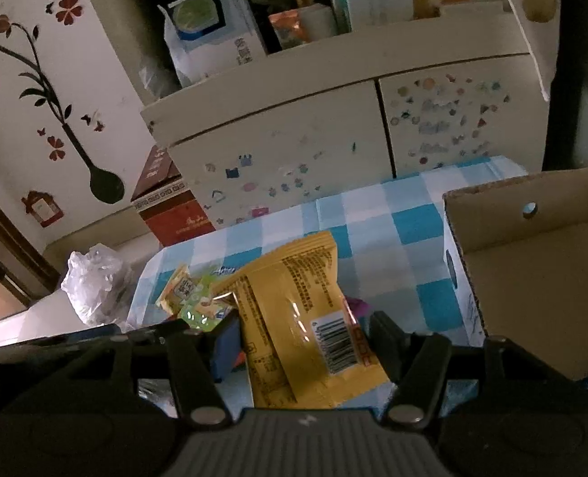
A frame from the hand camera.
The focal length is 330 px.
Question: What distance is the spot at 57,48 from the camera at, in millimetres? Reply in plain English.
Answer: The spot at 57,48 sits about 629 mm away.

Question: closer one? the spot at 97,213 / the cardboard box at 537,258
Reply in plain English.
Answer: I'd say the cardboard box at 537,258.

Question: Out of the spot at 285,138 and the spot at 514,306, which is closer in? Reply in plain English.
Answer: The spot at 514,306 sits closer.

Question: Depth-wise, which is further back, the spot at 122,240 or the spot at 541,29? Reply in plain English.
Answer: The spot at 122,240 is more distant.

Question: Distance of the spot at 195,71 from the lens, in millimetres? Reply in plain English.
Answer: 338 mm.

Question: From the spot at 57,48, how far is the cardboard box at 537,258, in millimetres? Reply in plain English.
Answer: Approximately 1092 mm.

